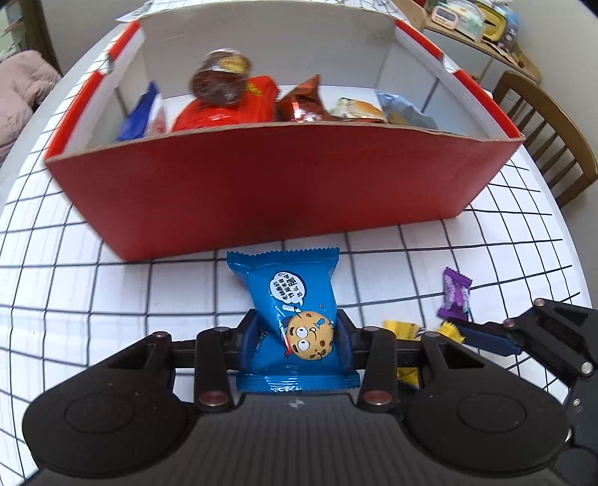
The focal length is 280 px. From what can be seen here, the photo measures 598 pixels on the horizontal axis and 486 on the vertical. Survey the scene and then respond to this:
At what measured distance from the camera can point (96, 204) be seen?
11.0cm

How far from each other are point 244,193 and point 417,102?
0.712ft

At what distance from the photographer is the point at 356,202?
16.4 cm

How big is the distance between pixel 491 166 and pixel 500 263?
11.1 centimetres

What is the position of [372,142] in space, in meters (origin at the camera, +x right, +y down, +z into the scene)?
(0.033, -0.046, 0.113)

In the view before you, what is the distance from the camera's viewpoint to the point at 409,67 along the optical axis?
230 mm

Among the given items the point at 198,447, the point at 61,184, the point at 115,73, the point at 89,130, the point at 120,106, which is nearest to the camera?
the point at 198,447

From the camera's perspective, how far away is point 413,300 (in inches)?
7.36

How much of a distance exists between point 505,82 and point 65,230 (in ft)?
3.551

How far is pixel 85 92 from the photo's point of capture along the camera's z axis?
0.105 metres

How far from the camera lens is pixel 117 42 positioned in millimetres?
137

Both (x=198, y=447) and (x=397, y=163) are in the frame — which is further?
(x=397, y=163)

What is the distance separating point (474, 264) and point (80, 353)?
316 mm

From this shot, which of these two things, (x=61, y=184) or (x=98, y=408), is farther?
(x=61, y=184)

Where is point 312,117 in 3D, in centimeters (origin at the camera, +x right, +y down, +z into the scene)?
(1.1, -9.2, 18.1)

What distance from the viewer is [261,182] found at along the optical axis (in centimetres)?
12.7

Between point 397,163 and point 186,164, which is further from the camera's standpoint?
point 397,163

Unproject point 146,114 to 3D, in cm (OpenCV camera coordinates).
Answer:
(-9.4, -8.4, 14.3)

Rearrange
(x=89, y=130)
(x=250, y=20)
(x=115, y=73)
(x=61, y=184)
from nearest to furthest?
(x=61, y=184) → (x=89, y=130) → (x=115, y=73) → (x=250, y=20)

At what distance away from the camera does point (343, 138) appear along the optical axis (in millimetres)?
108

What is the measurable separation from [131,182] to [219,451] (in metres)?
0.109

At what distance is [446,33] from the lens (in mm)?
523

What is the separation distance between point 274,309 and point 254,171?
0.220ft
